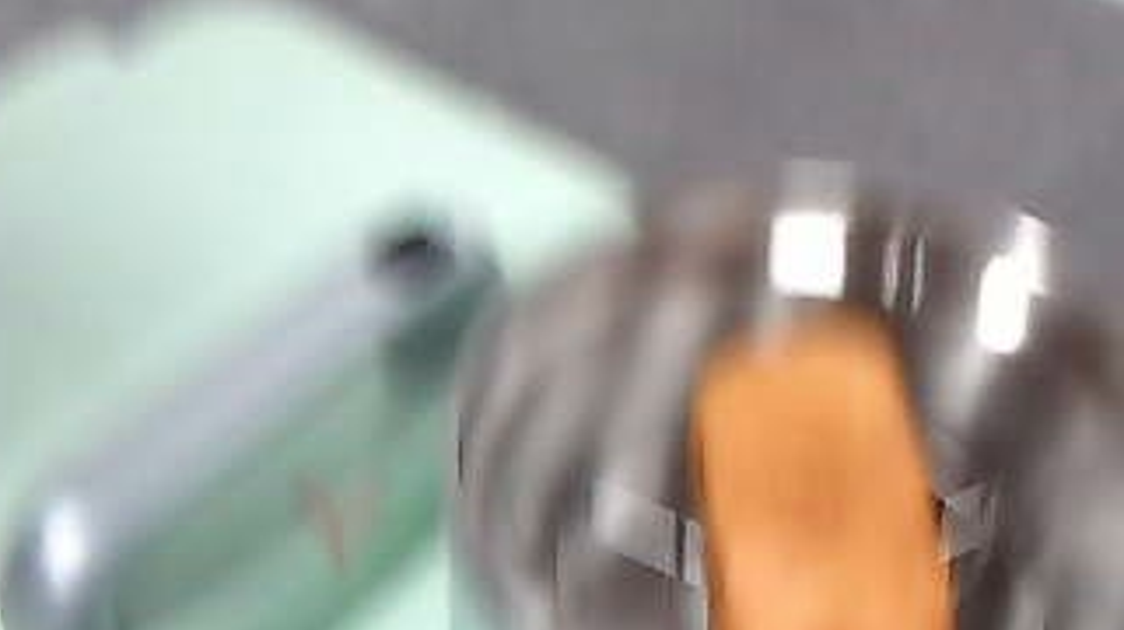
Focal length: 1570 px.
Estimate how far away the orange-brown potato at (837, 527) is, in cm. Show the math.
Physical size ~ 4.7 cm
Edges: (704, 551), (935, 510)
Apparent size = sqrt((935 - 704)**2 + (551 - 510)**2) = 235 px
Depth = focal length * physical size / apparent size = 1570 * 4.7 / 235 = 31.4 cm
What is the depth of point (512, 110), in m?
0.58
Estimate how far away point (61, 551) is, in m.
0.30
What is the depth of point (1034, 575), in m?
0.34
